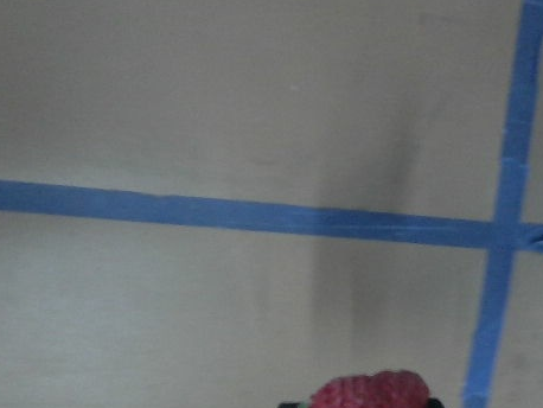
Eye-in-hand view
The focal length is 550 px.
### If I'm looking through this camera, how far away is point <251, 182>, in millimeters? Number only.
183

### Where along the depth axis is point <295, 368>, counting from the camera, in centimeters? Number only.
19.7

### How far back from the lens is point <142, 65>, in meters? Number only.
0.175

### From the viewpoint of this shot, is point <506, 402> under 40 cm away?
Yep

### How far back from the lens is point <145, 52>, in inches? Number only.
6.9

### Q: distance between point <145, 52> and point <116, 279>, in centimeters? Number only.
7.4

